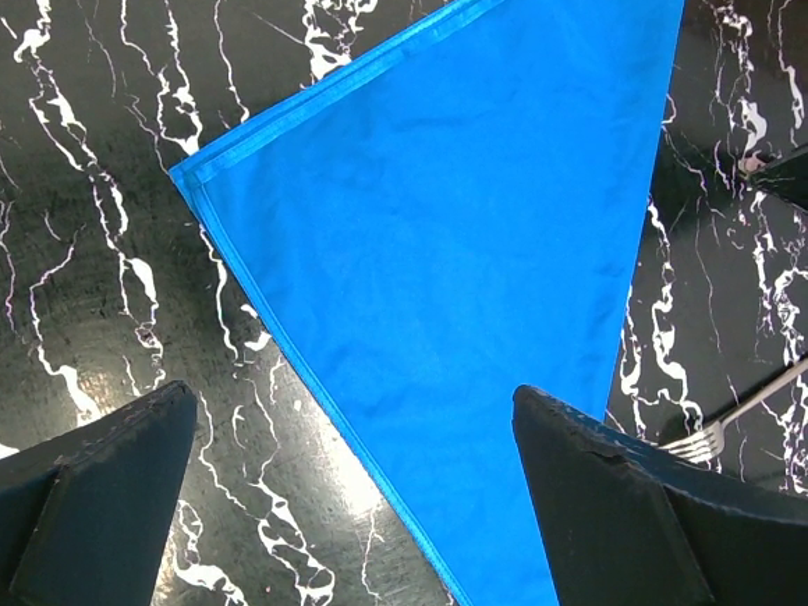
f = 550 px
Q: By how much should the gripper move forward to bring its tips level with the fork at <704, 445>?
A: Looks like 136 millimetres.
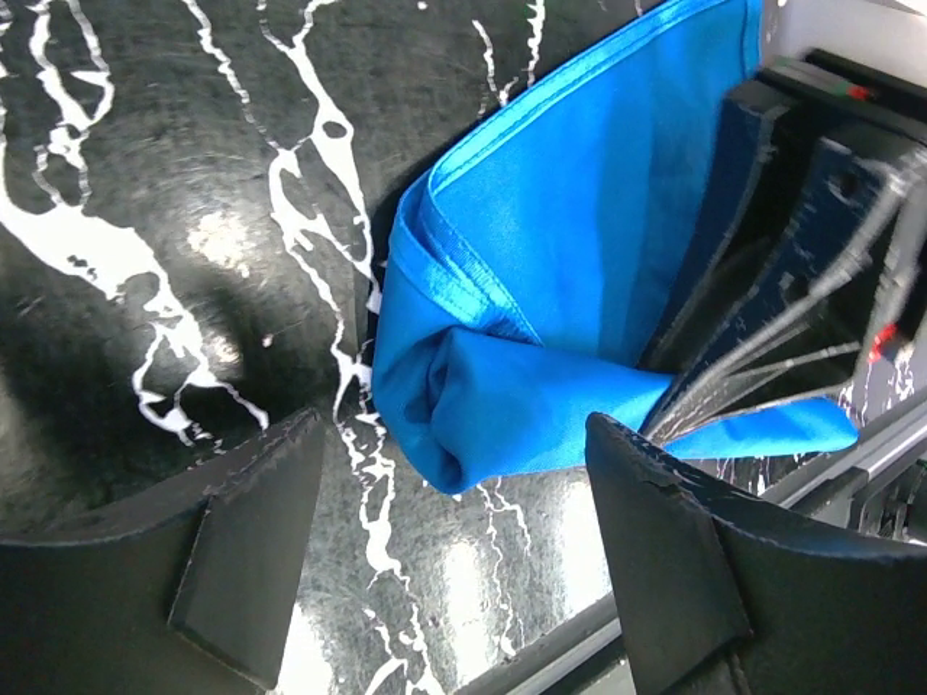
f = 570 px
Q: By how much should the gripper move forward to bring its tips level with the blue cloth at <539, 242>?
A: Looks like 71 millimetres.
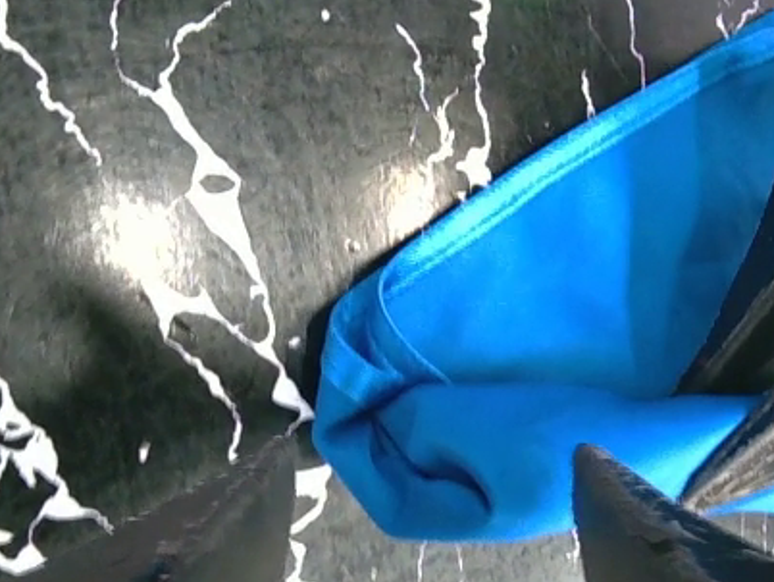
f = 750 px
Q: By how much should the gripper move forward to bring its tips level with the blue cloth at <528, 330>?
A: Looks like 57 millimetres.
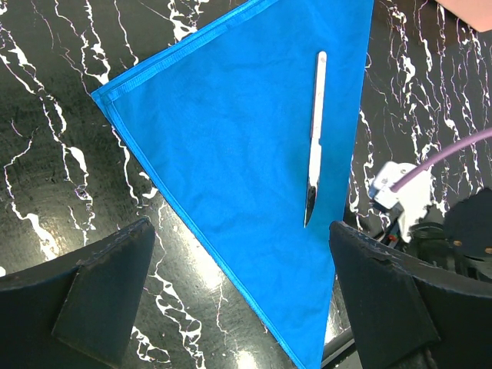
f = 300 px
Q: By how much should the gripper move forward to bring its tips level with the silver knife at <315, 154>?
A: Looks like 218 millimetres.
